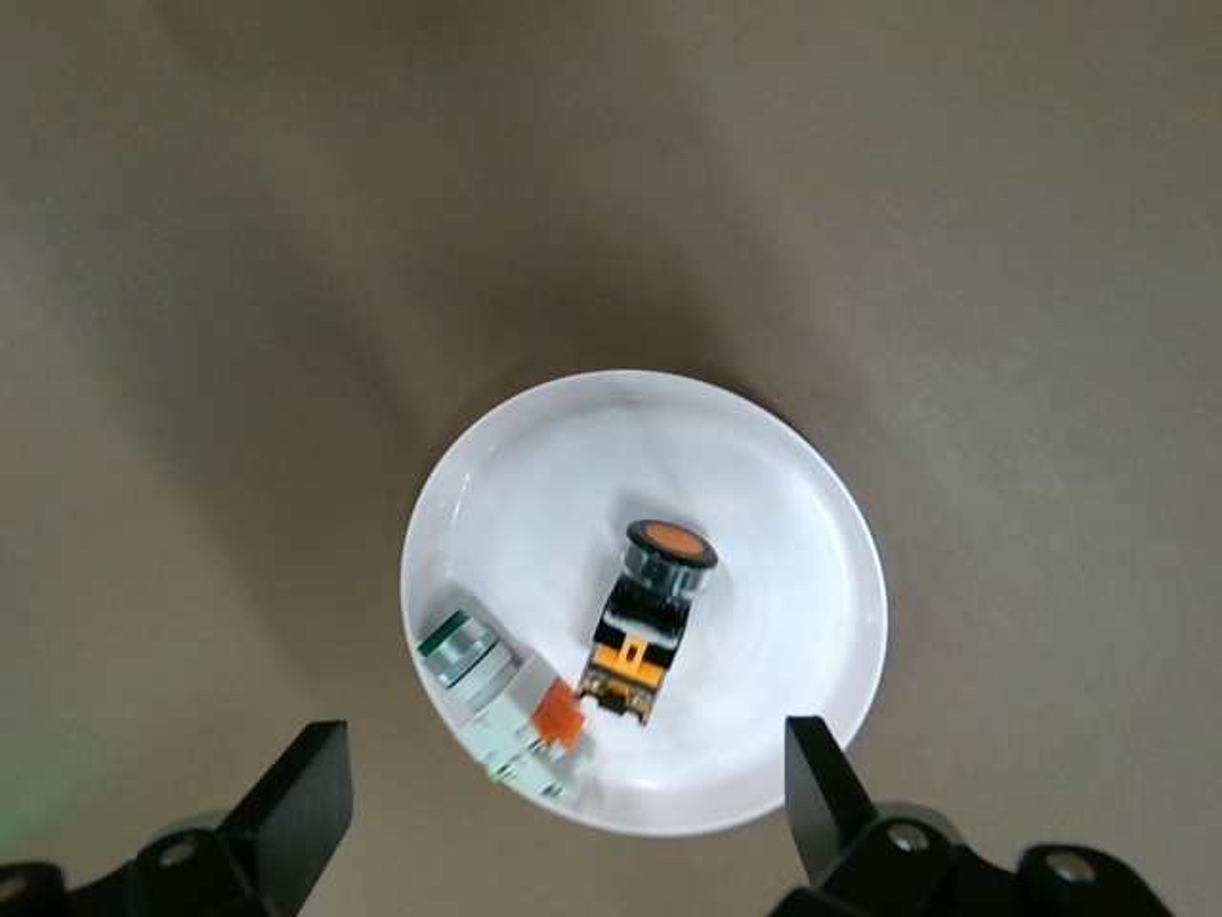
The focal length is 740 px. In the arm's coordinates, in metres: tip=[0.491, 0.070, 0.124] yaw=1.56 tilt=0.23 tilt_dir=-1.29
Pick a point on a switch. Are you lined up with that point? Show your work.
Switch: at (650, 619)
Going straight down, the gripper lands at: (641, 583)
Offset right in the picture: about 0.003 m
Offset up in the picture: about -0.011 m
Picture right, in the arm's axes = (cos(yaw), sin(yaw)) = (cos(1.56), sin(1.56)) = (0.011, 1.000)
Picture up, in the arm's axes = (-sin(yaw), cos(yaw)) = (-1.000, 0.011)
Move = offset right * picture right + offset up * picture up = 0.003 * (0.011, 1.000) + (-0.011) * (-1.000, 0.011) = (0.011, 0.003) m
Goal = tip + move = (0.491, 0.070) + (0.011, 0.003) = (0.502, 0.073) m
Length of the move = sqrt(0.011^2 + 0.003^2) = 0.011 m
Lined up (within 0.02 m)? 0.011 < 0.02, so yes
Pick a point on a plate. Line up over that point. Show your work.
Plate: at (783, 554)
Going straight down, the gripper lands at: (641, 583)
Offset right in the picture: about 0.048 m
Offset up in the picture: about 0.005 m
Picture right, in the arm's axes = (cos(yaw), sin(yaw)) = (cos(1.56), sin(1.56)) = (0.011, 1.000)
Picture up, in the arm's axes = (-sin(yaw), cos(yaw)) = (-1.000, 0.011)
Move = offset right * picture right + offset up * picture up = 0.048 * (0.011, 1.000) + 0.005 * (-1.000, 0.011) = (-0.004, 0.048) m
Goal = tip + move = (0.491, 0.070) + (-0.004, 0.048) = (0.487, 0.118) m
Length of the move = sqrt((-0.004)^2 + 0.048^2) = 0.048 m
Lined up before moving (within 0.02 m)? 0.048 >= 0.02, so no
